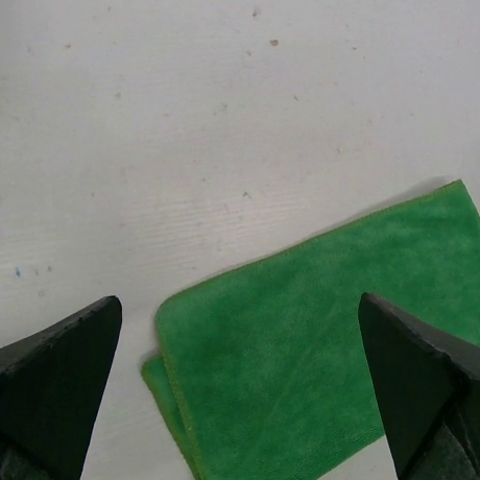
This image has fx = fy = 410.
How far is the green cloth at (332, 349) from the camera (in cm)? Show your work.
Physical span ≈ 15.4 cm
Edges: (291, 247), (370, 443)
Apparent span = √((370 - 291)² + (443 - 247)²) = 211 px
Distance = focal length · physical span / apparent span = 410 · 15.4 / 211 = 29.9 cm
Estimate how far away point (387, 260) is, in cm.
31.6
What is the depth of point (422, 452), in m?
0.09
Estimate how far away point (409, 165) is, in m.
0.35
